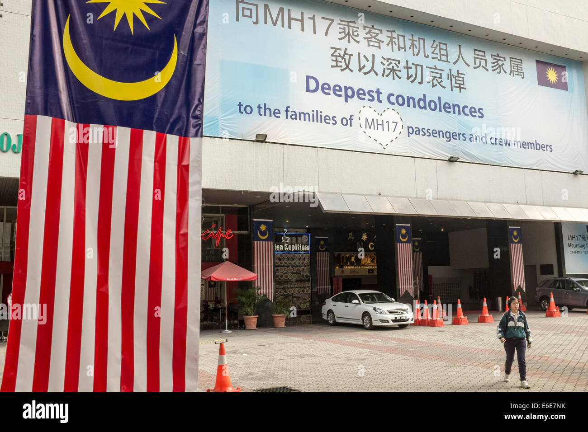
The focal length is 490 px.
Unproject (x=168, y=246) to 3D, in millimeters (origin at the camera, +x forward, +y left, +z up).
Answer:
(3777, 970, -235)

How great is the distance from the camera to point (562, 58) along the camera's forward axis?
2869cm

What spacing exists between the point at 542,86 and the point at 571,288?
11.2 metres

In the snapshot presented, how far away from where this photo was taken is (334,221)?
26.2 metres

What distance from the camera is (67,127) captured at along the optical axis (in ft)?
11.9

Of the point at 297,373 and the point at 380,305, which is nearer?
the point at 297,373

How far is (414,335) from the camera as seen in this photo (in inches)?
658

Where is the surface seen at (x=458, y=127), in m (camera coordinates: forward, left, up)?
(24.14, -8.12, 4.35)

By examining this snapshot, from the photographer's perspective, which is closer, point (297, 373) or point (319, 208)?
point (297, 373)

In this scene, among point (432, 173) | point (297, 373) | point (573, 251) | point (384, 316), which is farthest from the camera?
point (573, 251)

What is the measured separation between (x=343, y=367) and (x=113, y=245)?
8.27 m

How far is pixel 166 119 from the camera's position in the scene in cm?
391

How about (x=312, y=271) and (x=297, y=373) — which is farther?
(x=312, y=271)

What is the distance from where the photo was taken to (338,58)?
71.3ft

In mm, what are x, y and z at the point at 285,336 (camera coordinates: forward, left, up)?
(17547, 299, -4314)

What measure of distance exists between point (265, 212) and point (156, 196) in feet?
59.6

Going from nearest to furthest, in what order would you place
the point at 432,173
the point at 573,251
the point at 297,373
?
the point at 297,373 < the point at 432,173 < the point at 573,251

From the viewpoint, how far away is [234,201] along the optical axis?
69.9 ft

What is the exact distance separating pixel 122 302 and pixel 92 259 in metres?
0.38

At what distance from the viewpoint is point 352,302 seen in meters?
20.1

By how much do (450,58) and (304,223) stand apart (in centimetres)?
1125

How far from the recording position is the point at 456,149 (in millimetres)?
23953

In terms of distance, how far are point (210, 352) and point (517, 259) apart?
19.4 meters
